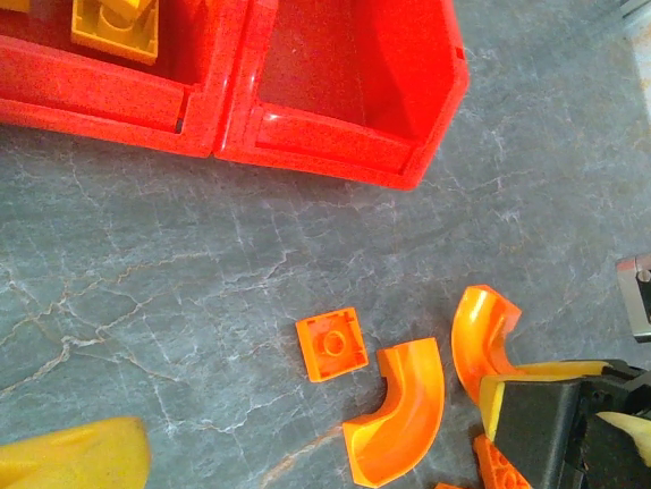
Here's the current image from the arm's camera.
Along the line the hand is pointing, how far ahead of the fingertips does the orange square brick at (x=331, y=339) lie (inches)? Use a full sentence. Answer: The orange square brick at (x=331, y=339) lies ahead of the gripper tips, along the gripper axis, by 5 in.
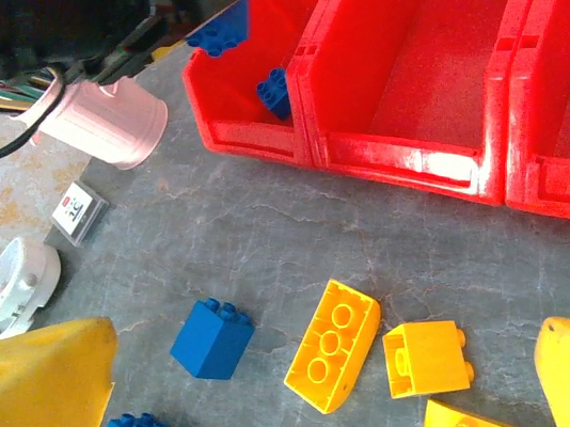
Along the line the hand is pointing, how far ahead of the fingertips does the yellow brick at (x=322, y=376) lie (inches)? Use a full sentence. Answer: The yellow brick at (x=322, y=376) lies ahead of the gripper tips, along the gripper axis, by 4 in.
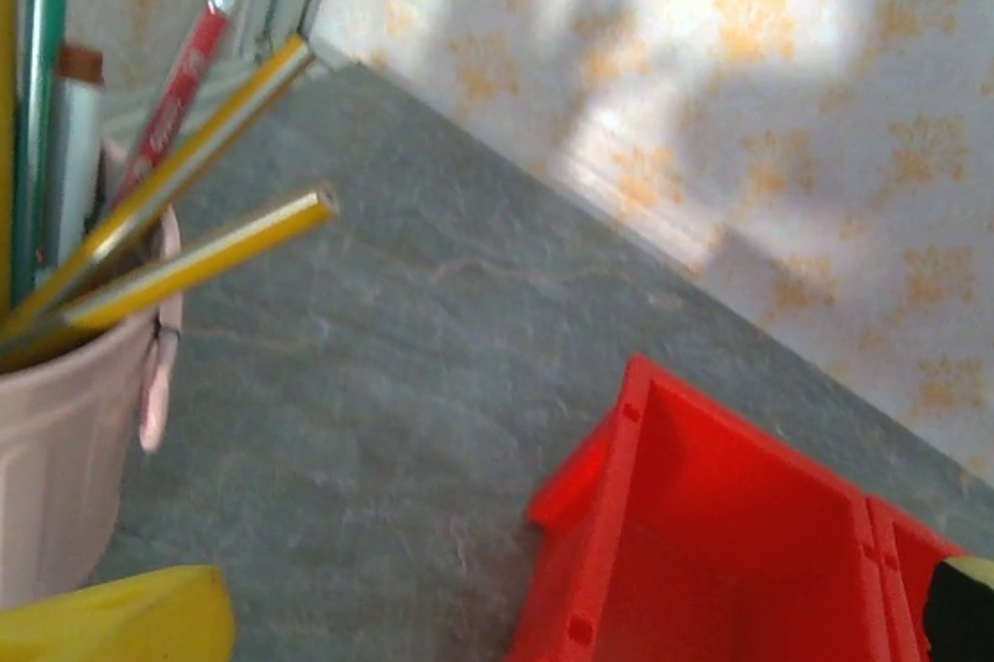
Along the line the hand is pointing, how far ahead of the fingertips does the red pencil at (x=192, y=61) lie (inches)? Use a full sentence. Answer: The red pencil at (x=192, y=61) lies ahead of the gripper tips, along the gripper axis, by 4 in.
